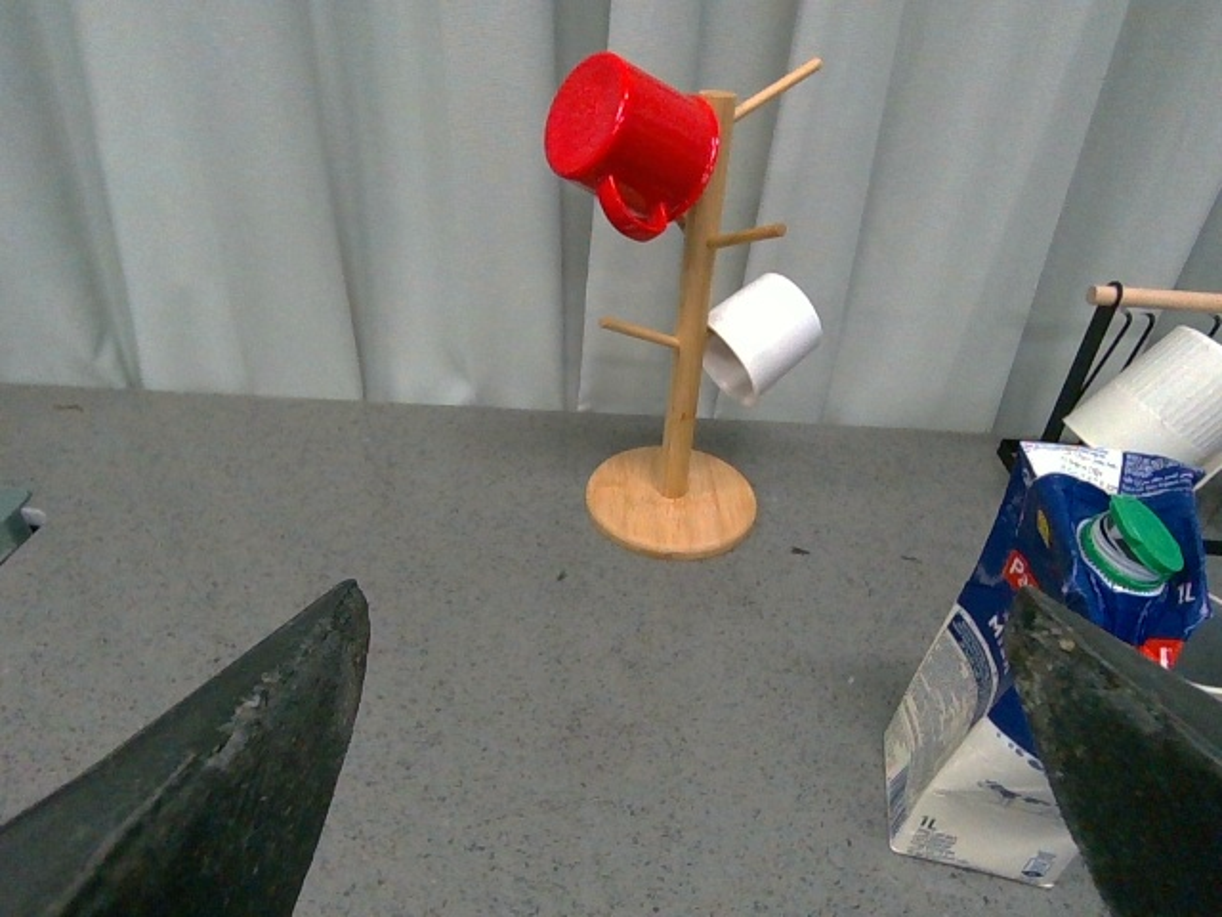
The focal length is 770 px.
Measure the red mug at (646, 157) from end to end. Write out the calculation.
Real size: about 9.2 cm
Edges: (551, 109), (704, 186)
Size in pixels = sqrt((704 - 551)^2 + (186 - 109)^2) = 171 px
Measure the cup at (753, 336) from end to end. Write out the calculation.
Real size: about 9.0 cm
Edges: (712, 377), (800, 292)
Size in pixels = sqrt((800 - 712)^2 + (377 - 292)^2) = 122 px
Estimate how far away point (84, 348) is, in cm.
67.2
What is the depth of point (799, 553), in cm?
55.2
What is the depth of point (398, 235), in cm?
61.7
